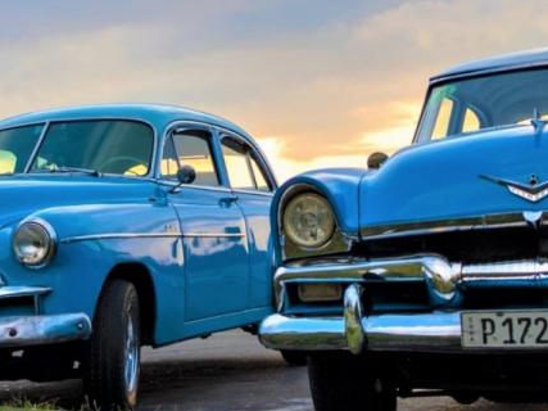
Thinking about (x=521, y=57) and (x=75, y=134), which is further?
(x=75, y=134)

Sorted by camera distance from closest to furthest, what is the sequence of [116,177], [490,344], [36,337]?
[490,344], [36,337], [116,177]

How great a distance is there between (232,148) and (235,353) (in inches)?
93.0

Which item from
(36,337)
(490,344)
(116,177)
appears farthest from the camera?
(116,177)

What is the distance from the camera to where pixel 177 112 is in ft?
25.5

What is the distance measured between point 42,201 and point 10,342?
0.98 meters

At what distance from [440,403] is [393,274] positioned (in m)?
2.23

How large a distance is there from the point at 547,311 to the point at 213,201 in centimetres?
391

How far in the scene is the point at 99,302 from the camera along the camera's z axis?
606 cm

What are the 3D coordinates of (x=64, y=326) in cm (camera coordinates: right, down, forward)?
(-96, 56, 570)

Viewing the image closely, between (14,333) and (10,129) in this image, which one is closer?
(14,333)

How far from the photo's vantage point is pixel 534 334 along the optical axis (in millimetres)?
3962

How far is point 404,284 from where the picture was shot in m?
4.36

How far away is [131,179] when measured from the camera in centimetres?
703

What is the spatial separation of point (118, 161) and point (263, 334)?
9.58ft

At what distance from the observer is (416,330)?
4.17 m

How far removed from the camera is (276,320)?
181 inches

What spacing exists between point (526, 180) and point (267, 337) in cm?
113

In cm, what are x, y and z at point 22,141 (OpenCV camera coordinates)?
(-153, -39, 754)

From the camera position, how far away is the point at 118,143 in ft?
24.2

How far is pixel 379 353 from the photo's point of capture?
445 cm

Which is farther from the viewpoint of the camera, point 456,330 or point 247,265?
point 247,265

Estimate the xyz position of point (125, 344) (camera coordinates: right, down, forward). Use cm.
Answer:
(-73, 68, 609)
